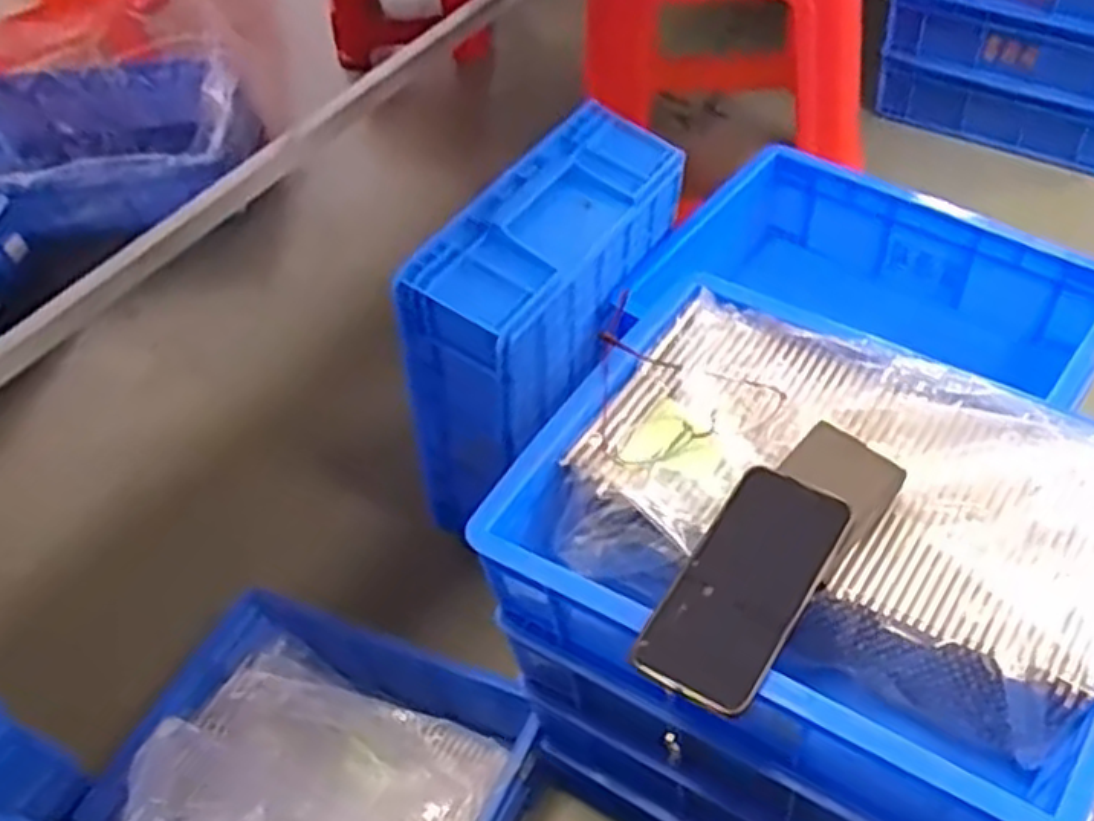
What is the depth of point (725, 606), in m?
0.578
